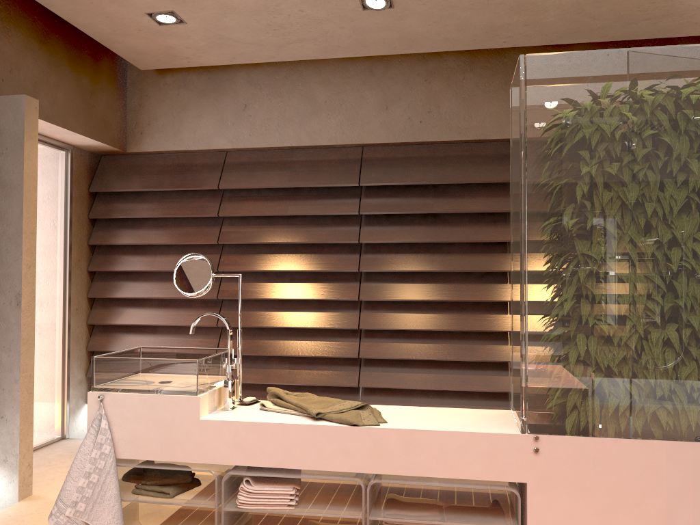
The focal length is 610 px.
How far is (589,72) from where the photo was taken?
1.89m

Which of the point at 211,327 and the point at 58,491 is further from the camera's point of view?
the point at 211,327

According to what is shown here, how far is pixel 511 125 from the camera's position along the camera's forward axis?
86.7 inches

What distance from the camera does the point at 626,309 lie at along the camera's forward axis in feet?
6.08

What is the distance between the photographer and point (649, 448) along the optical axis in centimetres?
183

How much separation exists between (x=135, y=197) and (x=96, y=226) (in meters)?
0.37

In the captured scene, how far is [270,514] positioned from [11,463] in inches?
59.0

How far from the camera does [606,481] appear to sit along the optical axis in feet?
6.07

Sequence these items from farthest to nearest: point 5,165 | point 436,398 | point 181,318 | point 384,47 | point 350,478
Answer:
point 181,318
point 436,398
point 384,47
point 5,165
point 350,478

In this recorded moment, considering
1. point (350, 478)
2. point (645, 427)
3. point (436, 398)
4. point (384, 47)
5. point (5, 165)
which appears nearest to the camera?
point (645, 427)

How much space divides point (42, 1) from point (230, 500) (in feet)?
8.64

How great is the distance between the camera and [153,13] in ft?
10.6

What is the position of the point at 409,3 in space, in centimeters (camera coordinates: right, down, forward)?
(30, -132, 310)

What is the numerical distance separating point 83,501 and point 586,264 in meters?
1.84

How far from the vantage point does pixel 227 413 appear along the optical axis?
85.5 inches

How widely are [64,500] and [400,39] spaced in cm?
289

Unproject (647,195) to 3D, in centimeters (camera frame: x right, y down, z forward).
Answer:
(91, -21, 185)

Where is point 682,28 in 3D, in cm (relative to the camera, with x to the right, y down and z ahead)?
(186, -131, 340)

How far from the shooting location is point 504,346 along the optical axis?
3.85m

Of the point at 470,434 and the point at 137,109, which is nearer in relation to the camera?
the point at 470,434

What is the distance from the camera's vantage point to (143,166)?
4.38 m

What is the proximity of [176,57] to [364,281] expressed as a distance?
188 centimetres
